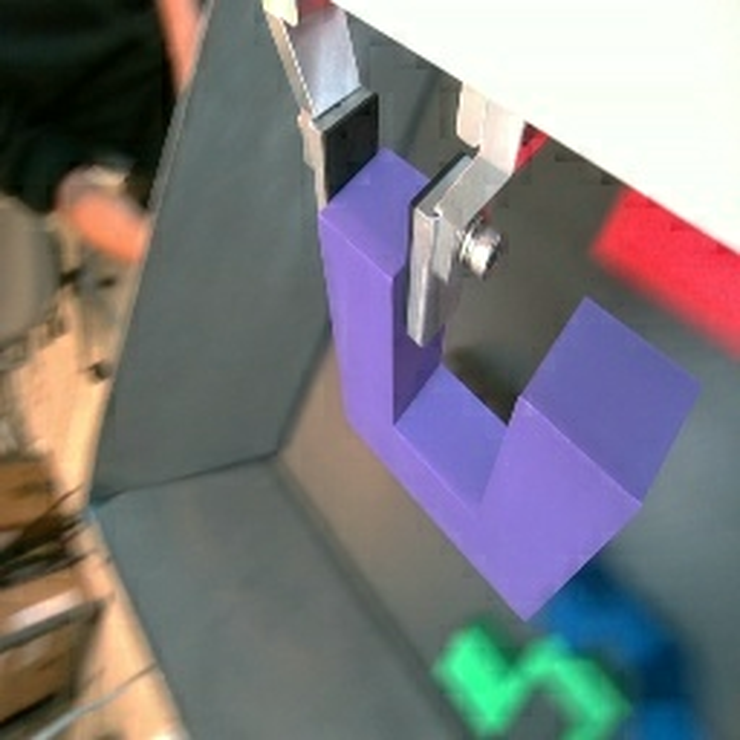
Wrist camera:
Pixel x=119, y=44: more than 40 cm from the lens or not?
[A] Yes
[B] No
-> [A]
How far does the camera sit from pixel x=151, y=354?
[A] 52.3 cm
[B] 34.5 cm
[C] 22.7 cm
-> [A]
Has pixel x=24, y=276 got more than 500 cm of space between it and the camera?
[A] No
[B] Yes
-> [A]
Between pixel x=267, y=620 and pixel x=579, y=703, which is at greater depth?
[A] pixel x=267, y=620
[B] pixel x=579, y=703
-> [A]
